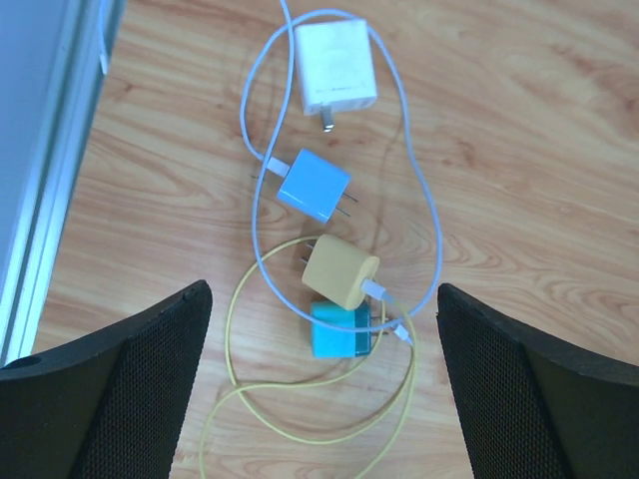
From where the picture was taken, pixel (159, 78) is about 0.291 m away.
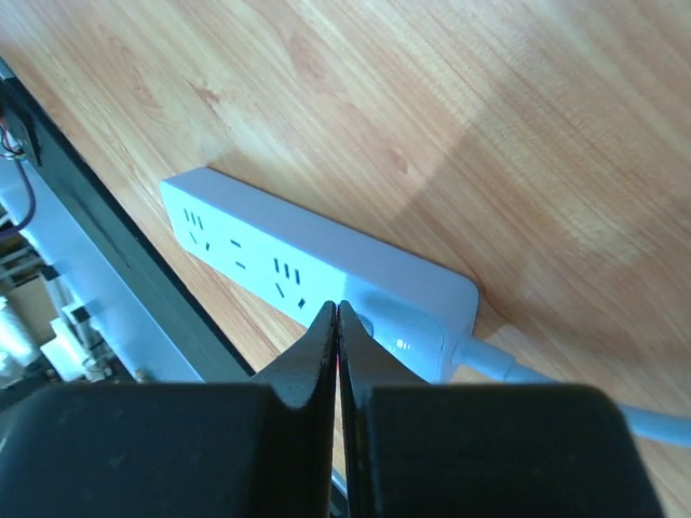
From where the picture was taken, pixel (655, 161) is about 0.095 m away.
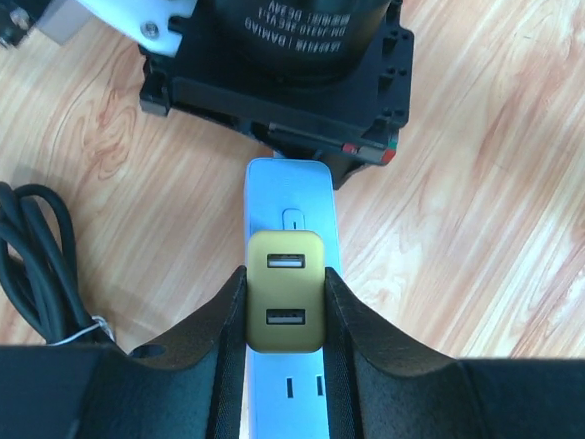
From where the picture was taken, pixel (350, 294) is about 0.112 m away.
